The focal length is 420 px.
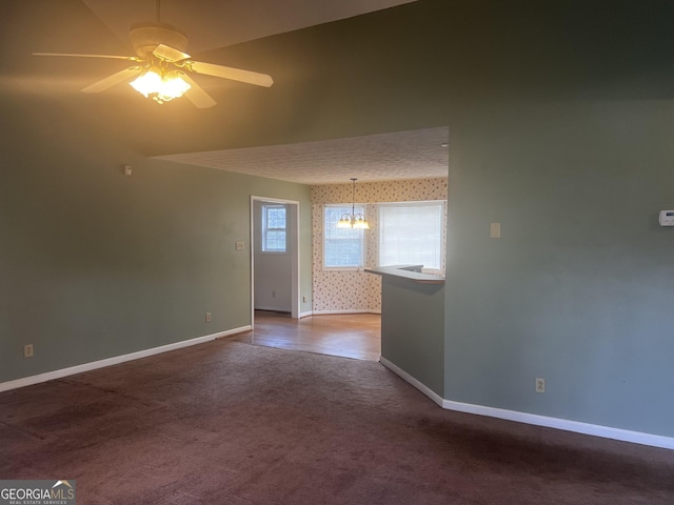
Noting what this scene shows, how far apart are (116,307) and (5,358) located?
108 cm

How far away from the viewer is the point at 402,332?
4293mm

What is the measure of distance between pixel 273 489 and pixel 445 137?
2.96 meters

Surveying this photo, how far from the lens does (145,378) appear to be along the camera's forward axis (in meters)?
4.20

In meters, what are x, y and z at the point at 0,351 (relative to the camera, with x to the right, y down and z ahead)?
(-3.01, 0.89, 3.77)

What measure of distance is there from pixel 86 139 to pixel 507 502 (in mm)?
4804

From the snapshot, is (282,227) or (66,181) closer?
(66,181)

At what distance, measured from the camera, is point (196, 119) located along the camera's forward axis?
4562 millimetres

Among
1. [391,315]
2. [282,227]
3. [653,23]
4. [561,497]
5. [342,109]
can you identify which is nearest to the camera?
[561,497]

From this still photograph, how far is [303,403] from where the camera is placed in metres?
3.58

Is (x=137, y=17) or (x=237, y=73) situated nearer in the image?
(x=237, y=73)

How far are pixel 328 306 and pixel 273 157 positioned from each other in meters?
3.92

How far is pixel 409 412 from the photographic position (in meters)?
3.41

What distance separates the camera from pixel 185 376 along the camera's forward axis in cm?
427

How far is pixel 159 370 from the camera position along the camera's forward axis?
14.5 feet

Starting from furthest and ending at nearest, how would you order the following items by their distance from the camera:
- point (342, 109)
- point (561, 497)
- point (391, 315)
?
point (391, 315)
point (342, 109)
point (561, 497)

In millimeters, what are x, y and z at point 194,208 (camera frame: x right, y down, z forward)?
(-1873, -574, 5523)

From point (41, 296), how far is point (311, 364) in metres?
2.76

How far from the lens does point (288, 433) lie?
9.93 feet

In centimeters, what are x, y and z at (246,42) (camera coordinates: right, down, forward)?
(-90, -211, 422)

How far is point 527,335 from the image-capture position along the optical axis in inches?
126

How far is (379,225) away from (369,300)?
4.70 ft

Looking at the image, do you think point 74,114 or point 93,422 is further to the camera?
point 74,114
